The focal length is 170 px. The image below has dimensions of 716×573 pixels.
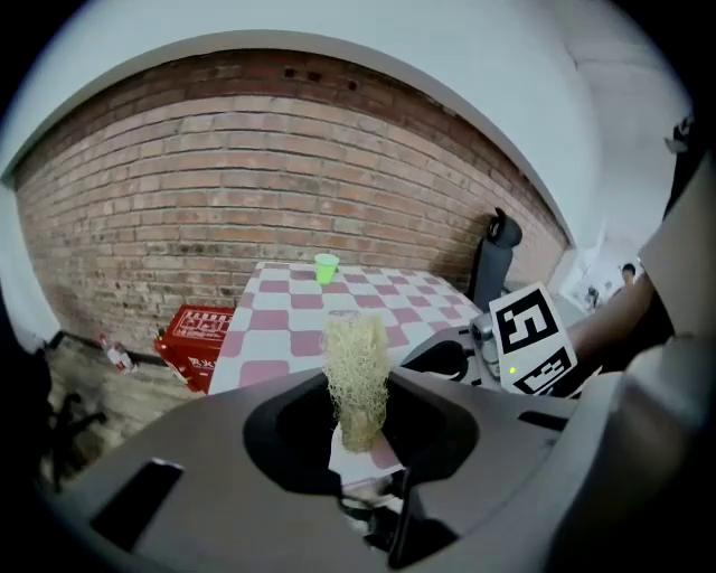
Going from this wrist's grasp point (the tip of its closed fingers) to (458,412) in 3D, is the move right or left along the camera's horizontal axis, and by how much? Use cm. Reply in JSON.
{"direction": "right", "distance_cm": 2.4}

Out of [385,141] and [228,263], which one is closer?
[385,141]

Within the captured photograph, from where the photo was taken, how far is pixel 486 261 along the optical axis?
654mm

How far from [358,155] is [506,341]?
602 millimetres

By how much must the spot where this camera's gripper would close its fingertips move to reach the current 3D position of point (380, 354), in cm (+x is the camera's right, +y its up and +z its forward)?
(0.4, 1.7, -2.5)

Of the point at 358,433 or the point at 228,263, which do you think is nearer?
the point at 358,433

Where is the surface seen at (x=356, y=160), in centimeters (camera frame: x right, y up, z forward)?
(-0.5, 40.6, 47.7)

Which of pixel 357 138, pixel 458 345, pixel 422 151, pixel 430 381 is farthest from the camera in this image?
pixel 422 151

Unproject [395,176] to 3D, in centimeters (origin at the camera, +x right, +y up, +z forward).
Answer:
(13.3, 38.9, 53.4)

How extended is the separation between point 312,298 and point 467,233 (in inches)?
32.04

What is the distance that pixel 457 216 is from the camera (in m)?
0.695

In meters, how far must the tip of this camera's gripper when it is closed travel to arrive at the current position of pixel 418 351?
0.139

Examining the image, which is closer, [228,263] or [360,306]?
[360,306]

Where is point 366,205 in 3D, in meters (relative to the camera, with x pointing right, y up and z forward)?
(0.030, 0.285, 0.566)

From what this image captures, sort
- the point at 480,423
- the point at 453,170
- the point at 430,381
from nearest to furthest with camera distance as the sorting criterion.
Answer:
1. the point at 480,423
2. the point at 430,381
3. the point at 453,170

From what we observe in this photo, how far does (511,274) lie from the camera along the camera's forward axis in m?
1.193

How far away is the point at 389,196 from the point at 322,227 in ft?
0.880

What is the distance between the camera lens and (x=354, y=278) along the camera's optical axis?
23.49 inches

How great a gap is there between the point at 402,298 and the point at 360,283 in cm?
14.7

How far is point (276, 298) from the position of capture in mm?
416

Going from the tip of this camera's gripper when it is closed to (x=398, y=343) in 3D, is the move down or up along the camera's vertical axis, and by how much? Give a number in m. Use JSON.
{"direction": "down", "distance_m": 0.080}

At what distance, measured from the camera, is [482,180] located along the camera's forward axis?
62.3 cm

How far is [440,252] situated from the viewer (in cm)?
78.0

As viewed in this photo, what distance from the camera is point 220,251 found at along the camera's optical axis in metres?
0.498

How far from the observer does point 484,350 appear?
5.82 inches

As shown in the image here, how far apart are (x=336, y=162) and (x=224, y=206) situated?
0.384 meters

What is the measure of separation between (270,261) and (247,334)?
1.114 ft
